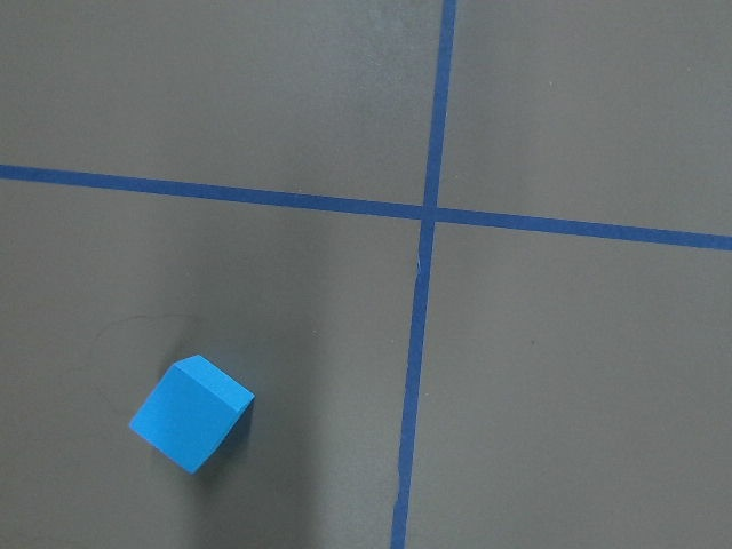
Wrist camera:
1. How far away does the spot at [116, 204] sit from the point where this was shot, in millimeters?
384 millimeters
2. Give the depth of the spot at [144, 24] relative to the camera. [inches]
15.1 inches
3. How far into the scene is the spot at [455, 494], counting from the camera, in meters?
0.388 meters
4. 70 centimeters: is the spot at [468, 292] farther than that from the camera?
no
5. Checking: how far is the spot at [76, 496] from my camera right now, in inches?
15.2 inches
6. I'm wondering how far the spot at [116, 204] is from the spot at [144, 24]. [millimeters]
132 millimeters
